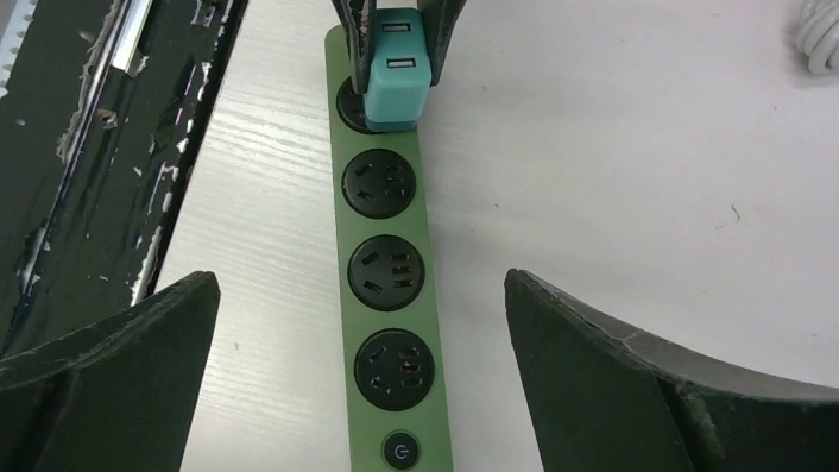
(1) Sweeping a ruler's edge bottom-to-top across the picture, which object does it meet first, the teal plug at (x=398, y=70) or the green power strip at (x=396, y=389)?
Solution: the green power strip
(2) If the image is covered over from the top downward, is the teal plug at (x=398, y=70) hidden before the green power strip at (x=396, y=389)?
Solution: yes
